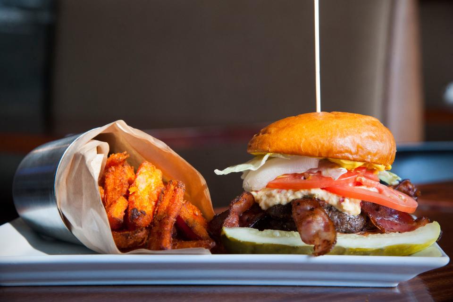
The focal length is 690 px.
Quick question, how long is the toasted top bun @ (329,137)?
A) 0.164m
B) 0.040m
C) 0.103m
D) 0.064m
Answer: C
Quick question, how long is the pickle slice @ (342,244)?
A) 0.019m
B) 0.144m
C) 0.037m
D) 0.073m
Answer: B
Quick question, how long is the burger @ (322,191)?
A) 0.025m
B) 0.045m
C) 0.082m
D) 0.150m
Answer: D
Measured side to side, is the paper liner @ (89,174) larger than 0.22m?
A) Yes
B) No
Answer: B
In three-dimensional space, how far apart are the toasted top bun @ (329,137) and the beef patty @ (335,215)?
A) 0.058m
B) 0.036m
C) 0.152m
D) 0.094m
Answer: A
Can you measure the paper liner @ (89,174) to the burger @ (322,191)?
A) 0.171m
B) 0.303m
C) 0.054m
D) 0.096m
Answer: A
